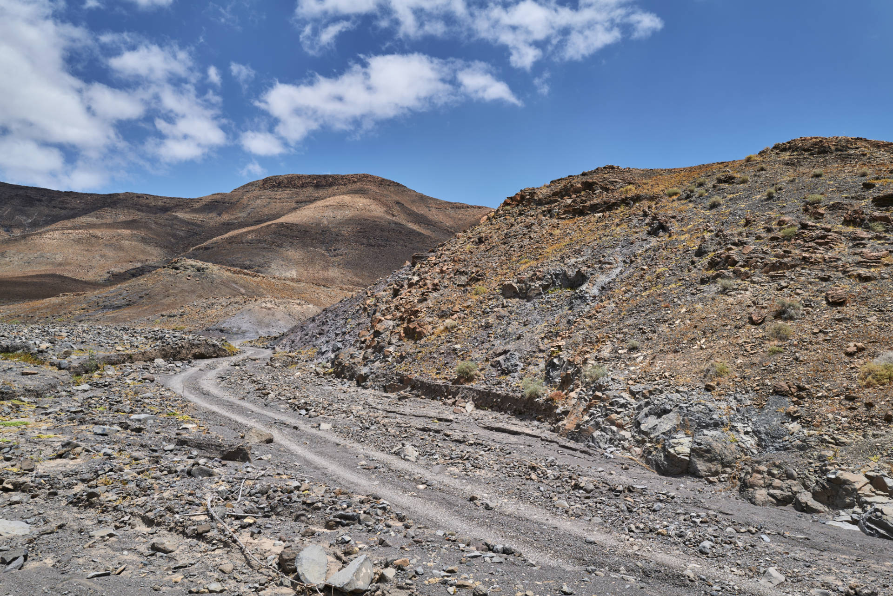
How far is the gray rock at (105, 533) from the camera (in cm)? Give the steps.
Edge pixels: (88, 534), (115, 531)
Physical size ≈ 33.5 cm
Size in the image = sqrt((115 - 88)^2 + (534 - 531)^2) = 27 px
Focal length ≈ 460 px
Distance = focal length * physical size / size in the image = 460 * 33.5 / 27 = 570.7 cm
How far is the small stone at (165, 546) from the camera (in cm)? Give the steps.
Edge pixels: (150, 545), (177, 548)
Physical size ≈ 33.2 cm
Size in the image = sqrt((177 - 150)^2 + (548 - 545)^2) = 27 px
Distance = focal length * physical size / size in the image = 460 * 33.2 / 27 = 565.6 cm
